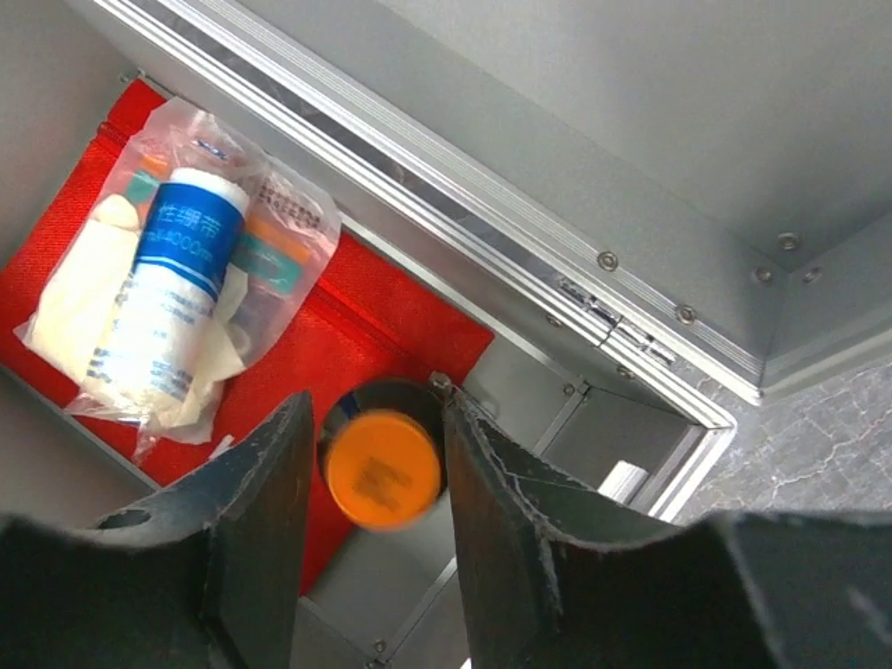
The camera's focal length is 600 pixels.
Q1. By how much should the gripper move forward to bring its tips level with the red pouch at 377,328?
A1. Approximately 3.1 in.

